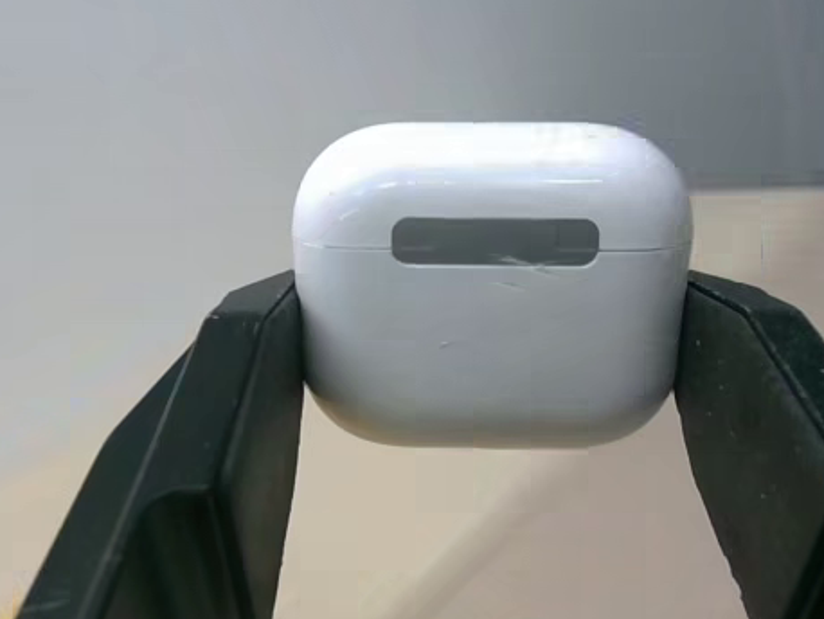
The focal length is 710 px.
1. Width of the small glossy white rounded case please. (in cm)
4.7 cm
